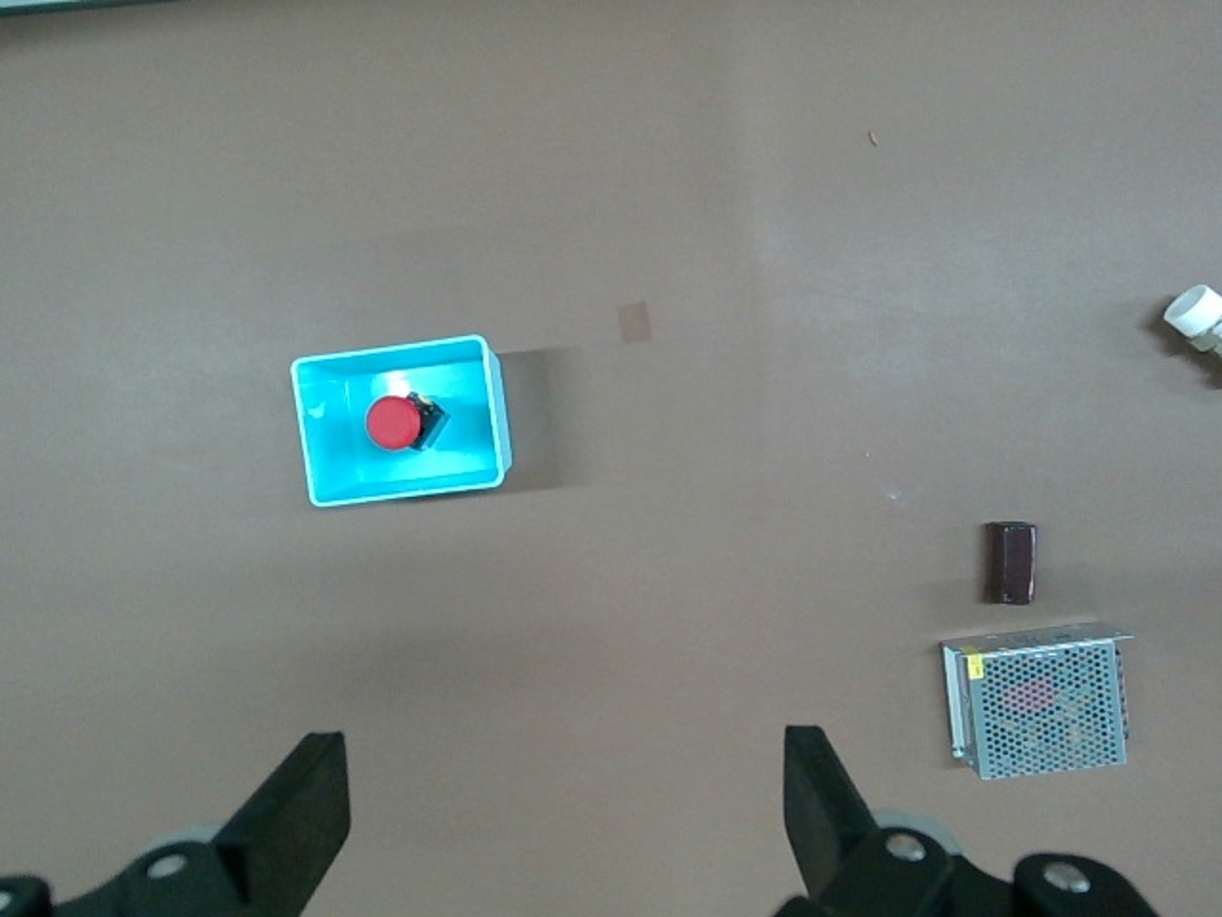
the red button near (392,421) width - 3.8 cm
